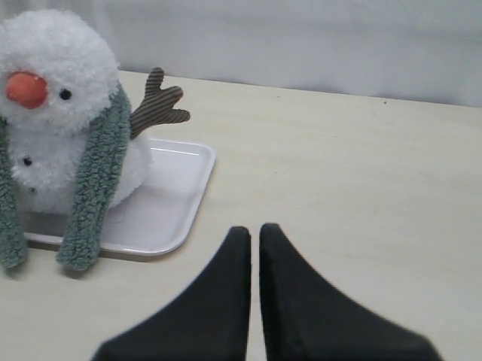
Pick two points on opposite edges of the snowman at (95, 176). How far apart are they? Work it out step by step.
Physical size ~ 19.8 cm
Edge pixels: (95, 31), (95, 262)
Size in the image = 262 - 31 = 231 px
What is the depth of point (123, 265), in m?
0.336
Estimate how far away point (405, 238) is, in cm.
38.7
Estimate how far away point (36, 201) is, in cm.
33.3
